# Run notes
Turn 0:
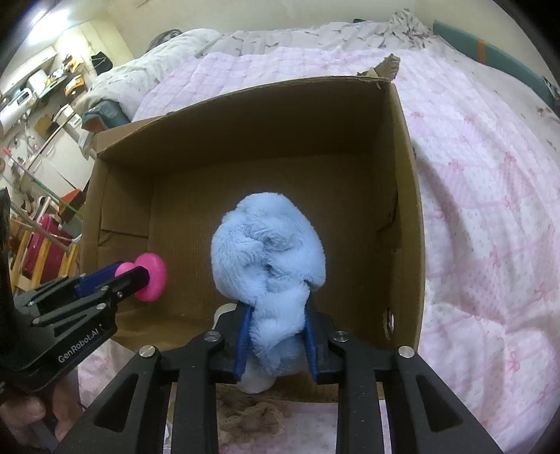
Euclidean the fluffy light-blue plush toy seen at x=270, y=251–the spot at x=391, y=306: 0.091 m
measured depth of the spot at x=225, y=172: 0.221 m
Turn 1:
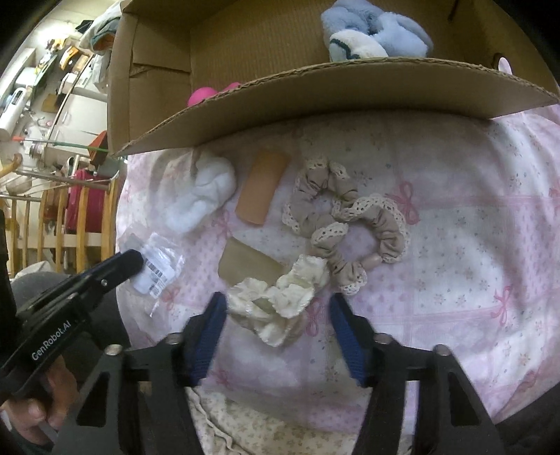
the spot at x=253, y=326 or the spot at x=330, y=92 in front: the spot at x=330, y=92
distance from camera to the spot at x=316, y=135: 0.123 m
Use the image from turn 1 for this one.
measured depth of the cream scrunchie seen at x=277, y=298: 0.098 m
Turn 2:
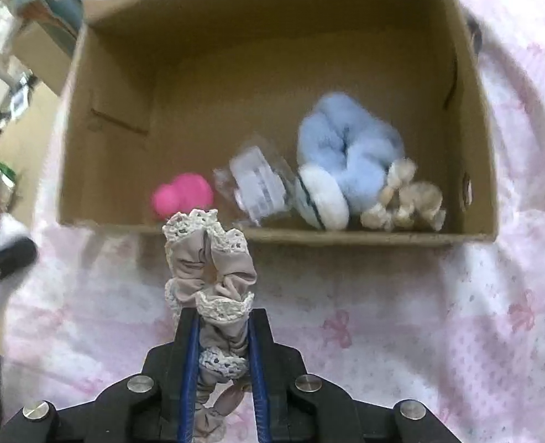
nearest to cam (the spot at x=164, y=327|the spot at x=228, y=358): the spot at x=228, y=358
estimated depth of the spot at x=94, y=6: 0.229 m
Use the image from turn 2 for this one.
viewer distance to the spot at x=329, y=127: 0.224 m
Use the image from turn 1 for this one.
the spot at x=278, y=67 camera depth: 0.133 m
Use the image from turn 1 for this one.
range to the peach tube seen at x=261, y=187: 0.140 m
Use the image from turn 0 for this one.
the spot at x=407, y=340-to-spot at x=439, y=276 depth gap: 0.084 m
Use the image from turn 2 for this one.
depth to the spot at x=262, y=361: 0.086 m
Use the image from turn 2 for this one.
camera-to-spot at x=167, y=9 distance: 0.222 m
